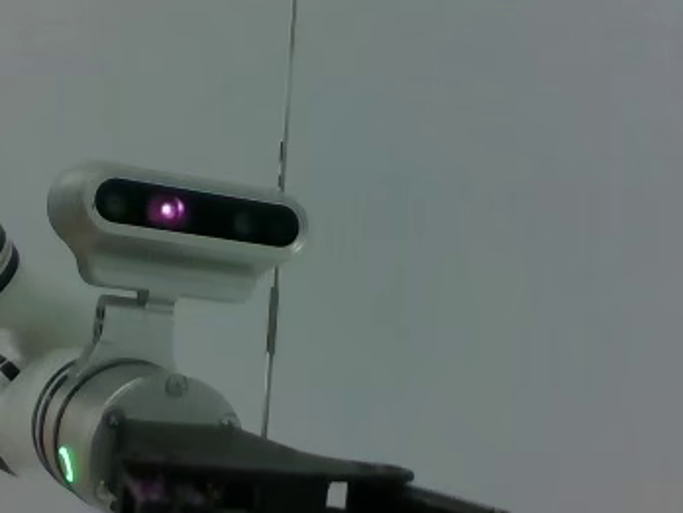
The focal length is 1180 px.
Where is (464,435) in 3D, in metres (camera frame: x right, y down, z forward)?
(0.072, 0.105, 0.704)

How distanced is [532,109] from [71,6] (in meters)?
0.265

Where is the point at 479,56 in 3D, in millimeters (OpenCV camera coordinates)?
(78, -113, 686)

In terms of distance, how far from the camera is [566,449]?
715 mm

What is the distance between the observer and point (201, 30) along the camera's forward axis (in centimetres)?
65.7

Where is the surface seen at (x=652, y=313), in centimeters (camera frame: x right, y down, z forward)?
(18.3, 3.4, 71.8)

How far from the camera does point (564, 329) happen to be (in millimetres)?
710

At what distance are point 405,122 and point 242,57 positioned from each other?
99 millimetres

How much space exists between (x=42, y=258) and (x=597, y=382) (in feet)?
1.089

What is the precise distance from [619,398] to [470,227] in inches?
5.41

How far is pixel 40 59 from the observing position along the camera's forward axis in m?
0.645

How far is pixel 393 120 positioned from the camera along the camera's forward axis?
681 millimetres

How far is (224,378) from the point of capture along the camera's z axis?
676 mm

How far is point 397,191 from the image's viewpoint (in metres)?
0.686

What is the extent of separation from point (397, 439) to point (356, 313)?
0.079 m

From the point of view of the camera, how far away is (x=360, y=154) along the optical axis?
0.680 metres

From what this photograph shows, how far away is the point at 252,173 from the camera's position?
2.191 ft

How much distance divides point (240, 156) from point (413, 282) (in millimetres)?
124
